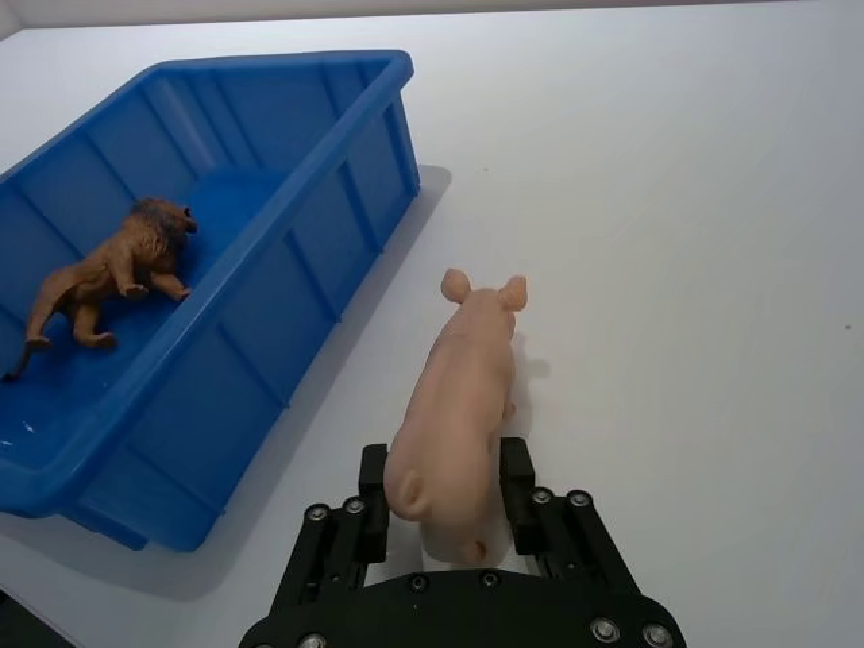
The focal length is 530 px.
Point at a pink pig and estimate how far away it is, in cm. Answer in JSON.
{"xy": [466, 384], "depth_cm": 16.4}
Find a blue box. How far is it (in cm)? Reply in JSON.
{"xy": [276, 315], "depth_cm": 20.3}
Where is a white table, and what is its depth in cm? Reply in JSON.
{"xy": [675, 204], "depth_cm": 25.6}
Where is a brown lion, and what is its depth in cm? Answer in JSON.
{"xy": [108, 270], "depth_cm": 26.1}
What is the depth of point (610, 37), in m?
0.374
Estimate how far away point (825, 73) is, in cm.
29.5
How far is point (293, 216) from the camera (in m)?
0.197
